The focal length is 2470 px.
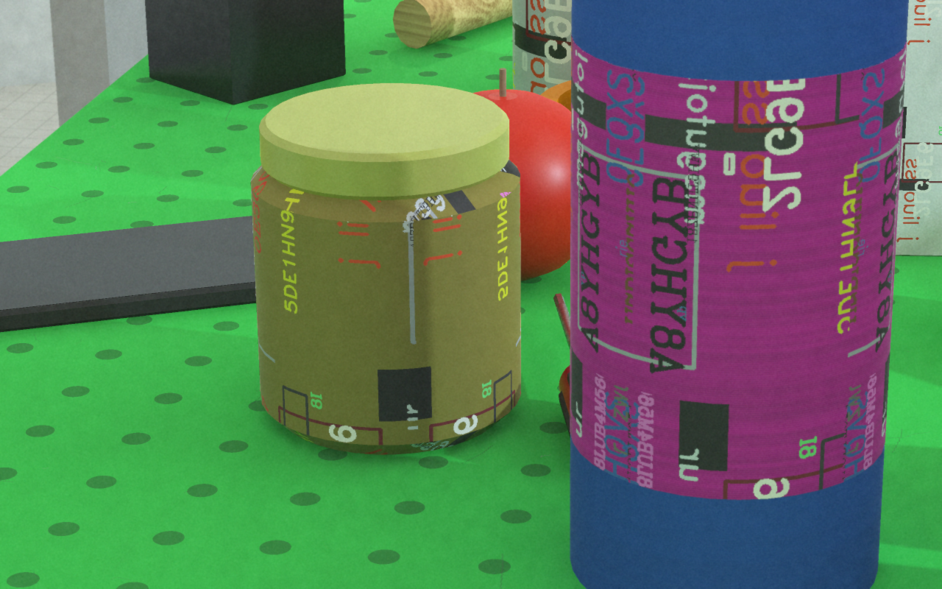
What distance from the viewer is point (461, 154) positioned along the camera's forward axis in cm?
74.7

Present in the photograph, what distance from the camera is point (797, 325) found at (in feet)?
2.09

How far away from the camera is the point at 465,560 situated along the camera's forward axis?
27.91 inches

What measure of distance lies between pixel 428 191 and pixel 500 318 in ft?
0.17

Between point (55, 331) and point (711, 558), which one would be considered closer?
point (711, 558)

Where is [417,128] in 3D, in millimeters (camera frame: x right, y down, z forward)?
(-16, -51, 763)

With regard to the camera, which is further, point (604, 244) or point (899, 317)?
point (899, 317)

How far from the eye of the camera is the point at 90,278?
2.958ft

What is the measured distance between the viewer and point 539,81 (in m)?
1.10

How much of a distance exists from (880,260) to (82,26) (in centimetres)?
161.8

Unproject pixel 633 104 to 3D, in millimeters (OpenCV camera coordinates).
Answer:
(41, -48, 625)

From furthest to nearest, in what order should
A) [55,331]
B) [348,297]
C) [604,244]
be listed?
[55,331], [348,297], [604,244]

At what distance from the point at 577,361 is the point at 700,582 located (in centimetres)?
6.8

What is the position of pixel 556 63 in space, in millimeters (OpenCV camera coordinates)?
(38, -102, 1093)

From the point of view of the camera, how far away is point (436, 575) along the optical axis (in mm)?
701

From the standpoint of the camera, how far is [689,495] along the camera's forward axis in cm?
65.5

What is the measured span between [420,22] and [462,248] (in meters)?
0.47

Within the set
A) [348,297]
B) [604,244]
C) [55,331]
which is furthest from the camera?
[55,331]

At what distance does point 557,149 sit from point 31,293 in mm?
196

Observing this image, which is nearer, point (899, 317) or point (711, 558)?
point (711, 558)

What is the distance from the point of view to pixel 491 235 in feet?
2.50

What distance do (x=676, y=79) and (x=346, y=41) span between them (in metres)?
0.63

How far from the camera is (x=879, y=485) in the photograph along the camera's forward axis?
2.238 ft
